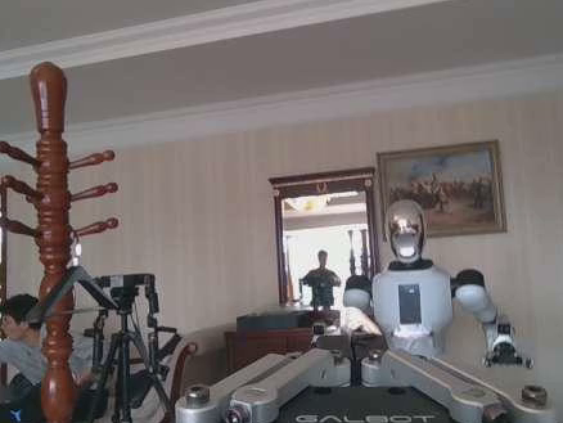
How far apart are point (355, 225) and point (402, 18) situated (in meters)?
1.38

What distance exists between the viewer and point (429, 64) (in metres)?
3.26

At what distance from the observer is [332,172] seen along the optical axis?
3501 mm

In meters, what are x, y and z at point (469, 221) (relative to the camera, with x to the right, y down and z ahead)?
(1.245, 0.067, 3.235)

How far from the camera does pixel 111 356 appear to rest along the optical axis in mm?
2014

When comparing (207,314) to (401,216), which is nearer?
(401,216)

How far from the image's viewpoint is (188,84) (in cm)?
343.9

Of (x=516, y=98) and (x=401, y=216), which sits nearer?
(x=401, y=216)

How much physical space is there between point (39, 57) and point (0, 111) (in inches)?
36.57

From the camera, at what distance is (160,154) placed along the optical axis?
4.03m

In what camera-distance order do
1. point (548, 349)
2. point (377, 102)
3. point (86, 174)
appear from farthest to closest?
point (86, 174) > point (377, 102) > point (548, 349)

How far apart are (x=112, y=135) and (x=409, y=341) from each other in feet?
10.59

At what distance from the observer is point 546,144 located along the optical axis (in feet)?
10.33

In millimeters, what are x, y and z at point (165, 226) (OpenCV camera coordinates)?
(-881, 121, 3945)

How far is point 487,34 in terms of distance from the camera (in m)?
2.87

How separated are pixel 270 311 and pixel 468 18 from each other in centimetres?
209.8

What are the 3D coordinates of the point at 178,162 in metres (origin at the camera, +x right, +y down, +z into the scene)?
(-0.786, -0.374, 3.970)

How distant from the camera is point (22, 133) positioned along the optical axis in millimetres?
4302

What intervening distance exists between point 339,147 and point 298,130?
335mm

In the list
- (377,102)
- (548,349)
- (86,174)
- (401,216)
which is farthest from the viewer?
(86,174)

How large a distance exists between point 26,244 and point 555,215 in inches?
160.17

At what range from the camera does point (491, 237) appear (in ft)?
10.50

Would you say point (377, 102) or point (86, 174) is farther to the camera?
point (86, 174)
